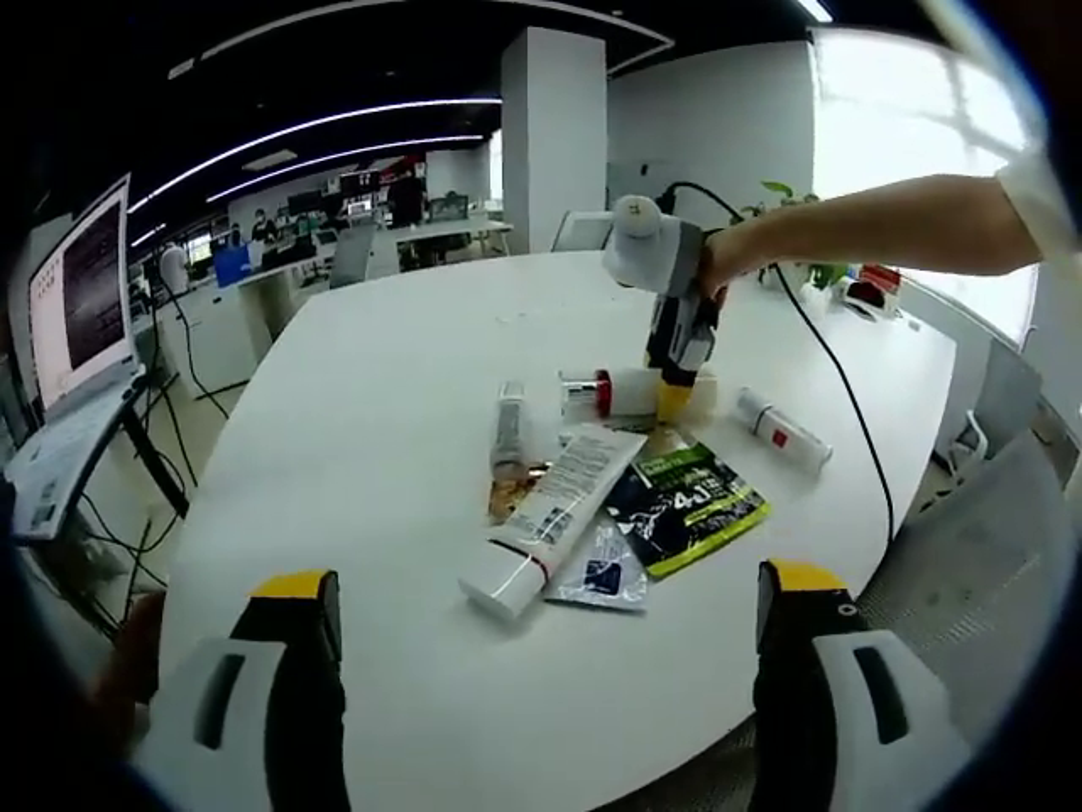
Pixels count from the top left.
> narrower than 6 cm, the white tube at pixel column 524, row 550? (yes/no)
yes
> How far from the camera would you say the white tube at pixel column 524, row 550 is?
about 19.3 cm
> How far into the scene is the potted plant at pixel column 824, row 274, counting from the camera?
about 77.3 cm
